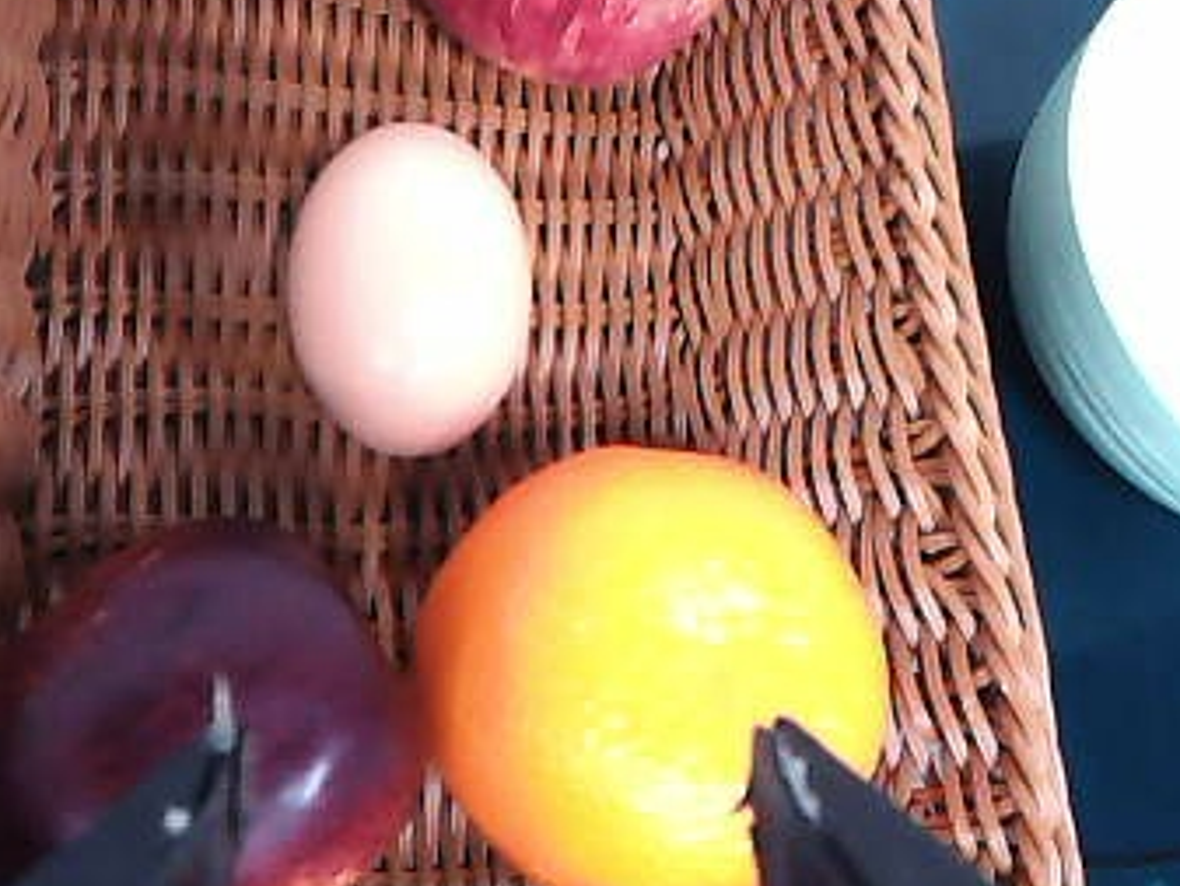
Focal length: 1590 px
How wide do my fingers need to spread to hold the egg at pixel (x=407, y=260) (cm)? 4.2
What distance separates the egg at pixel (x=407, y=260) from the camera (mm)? 270
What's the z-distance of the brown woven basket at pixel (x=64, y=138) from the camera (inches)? 11.7
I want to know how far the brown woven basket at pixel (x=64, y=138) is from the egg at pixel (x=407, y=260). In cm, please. 7.5
